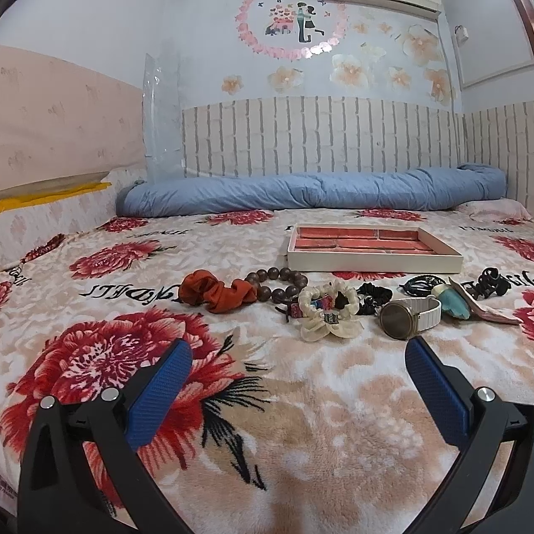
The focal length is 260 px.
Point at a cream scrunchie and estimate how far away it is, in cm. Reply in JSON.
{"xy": [314, 326], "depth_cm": 25.5}
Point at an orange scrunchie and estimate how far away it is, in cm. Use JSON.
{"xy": [200, 286], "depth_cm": 29.6}
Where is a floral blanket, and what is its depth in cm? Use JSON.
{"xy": [284, 438], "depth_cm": 14.2}
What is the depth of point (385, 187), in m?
1.067
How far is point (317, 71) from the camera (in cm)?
121.9
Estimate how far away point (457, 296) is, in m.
0.265
